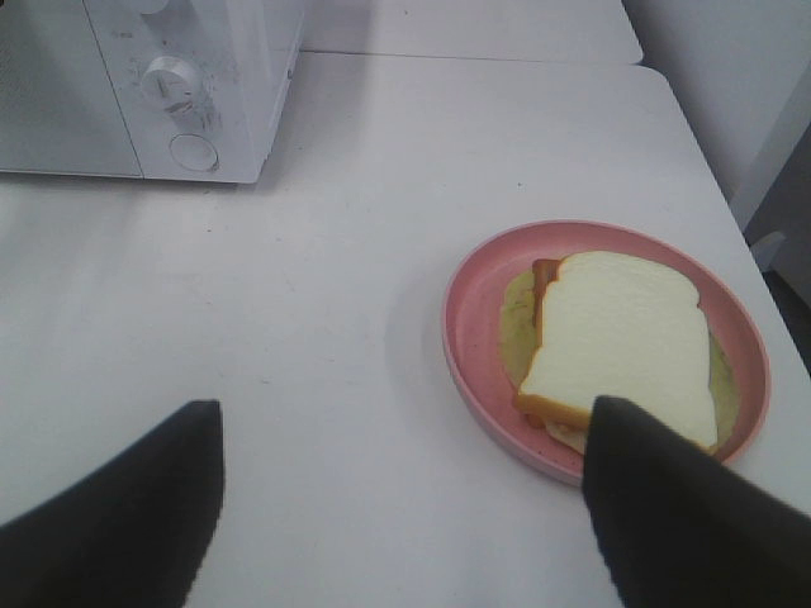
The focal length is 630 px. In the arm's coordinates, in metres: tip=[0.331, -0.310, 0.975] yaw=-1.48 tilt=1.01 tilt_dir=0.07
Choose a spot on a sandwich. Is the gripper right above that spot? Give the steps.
Sandwich: pixel (621, 341)
Where the gripper would land: below the image
Gap right in the image ≈ 0.144 m
Gap up in the image ≈ 0.153 m
Image right, in the arm's axes = (cos(yaw), sin(yaw)) = (cos(-1.48), sin(-1.48)) = (0.091, -0.996)
Image up, in the arm's axes = (-sin(yaw), cos(yaw)) = (0.996, 0.091)
Move = gap right · image right + gap up · image up = 0.144 · (0.091, -0.996) + 0.153 · (0.996, 0.091) = (0.165, -0.130) m
Target = tip + move = (0.331, -0.310) + (0.165, -0.130) = (0.496, -0.440) m
Distance to move = √(0.165² + (-0.130)²) = 0.210 m
Lined up (within 0.02 m)? 0.210 ≥ 0.02, so no
